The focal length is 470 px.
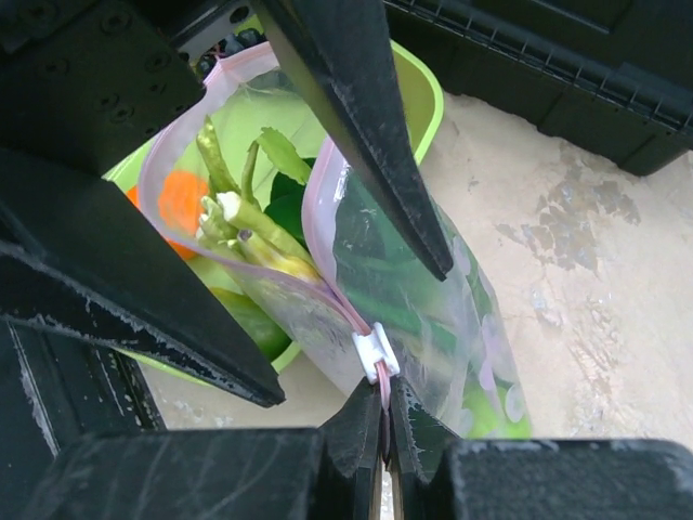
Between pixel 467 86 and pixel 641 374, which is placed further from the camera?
pixel 467 86

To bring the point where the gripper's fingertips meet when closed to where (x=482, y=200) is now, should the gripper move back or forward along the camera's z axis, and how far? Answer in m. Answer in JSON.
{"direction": "forward", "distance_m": 0.349}

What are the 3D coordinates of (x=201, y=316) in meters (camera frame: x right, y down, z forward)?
(-0.035, 0.014, 0.118)

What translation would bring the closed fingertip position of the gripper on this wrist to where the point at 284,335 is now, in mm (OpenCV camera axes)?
(-62, 23, 238)

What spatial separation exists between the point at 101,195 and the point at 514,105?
0.490 m

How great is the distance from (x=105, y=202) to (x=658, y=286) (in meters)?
0.532

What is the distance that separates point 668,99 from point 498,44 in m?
0.163

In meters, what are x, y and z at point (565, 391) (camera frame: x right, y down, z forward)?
(0.212, 0.127, 0.432)

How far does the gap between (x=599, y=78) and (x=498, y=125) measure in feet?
0.425

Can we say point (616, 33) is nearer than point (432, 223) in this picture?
No

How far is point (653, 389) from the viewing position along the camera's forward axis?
43.7 cm

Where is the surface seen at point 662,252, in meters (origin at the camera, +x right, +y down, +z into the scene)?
(0.350, -0.008, 0.486)

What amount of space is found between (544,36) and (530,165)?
14.4 centimetres

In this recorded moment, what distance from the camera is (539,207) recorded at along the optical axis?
1.625 feet

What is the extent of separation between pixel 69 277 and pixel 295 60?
2.21 inches

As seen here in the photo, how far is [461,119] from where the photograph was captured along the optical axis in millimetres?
526

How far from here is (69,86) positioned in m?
0.102

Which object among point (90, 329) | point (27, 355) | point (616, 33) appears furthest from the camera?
point (27, 355)

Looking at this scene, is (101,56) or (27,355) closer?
(101,56)

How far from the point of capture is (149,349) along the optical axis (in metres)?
0.103

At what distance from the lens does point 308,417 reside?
41.6cm

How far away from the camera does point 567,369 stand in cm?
43.9

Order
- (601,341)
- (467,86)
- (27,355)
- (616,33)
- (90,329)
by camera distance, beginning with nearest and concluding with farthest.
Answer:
1. (90,329)
2. (616,33)
3. (27,355)
4. (601,341)
5. (467,86)

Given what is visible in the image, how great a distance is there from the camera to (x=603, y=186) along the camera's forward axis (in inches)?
20.03

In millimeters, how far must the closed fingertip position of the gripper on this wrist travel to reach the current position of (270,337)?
246

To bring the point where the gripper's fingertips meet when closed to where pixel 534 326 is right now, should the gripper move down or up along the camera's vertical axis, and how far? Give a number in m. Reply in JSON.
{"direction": "down", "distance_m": 0.029}

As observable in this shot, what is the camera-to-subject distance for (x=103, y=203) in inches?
4.50
